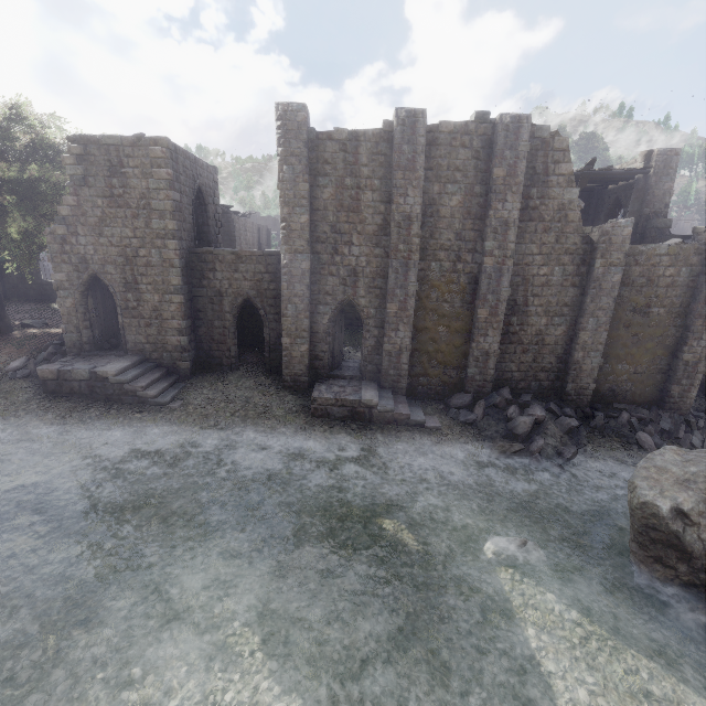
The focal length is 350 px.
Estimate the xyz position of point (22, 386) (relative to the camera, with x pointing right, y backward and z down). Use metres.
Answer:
(-15.05, -16.08, 1.53)

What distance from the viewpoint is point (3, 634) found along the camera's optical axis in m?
7.57

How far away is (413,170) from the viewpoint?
15.1 metres

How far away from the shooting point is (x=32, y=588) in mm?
8547

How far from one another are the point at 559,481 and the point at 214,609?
12937 mm

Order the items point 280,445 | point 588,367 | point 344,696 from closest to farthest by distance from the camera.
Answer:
point 344,696, point 280,445, point 588,367

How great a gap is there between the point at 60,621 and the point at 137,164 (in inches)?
640

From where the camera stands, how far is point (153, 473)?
12586 mm

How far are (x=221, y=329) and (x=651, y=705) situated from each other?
19.2 m

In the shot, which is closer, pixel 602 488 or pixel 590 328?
pixel 602 488

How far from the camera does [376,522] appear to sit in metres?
11.4

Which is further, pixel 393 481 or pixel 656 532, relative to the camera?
pixel 393 481

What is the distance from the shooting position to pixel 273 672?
24.1ft

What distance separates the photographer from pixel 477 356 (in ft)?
56.6

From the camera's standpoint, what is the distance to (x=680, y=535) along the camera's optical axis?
9.05 meters

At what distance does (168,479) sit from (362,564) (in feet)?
24.2

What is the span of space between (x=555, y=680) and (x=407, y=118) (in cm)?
1821

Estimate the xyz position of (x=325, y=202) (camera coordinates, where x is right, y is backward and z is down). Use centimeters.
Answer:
(-122, -1592, -679)

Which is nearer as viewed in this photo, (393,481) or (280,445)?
(393,481)

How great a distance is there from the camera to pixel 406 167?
15.0 m

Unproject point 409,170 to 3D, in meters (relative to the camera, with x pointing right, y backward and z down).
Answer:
(2.42, -15.06, -7.79)

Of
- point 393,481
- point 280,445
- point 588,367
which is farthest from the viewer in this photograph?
point 588,367

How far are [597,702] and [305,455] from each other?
1027 centimetres
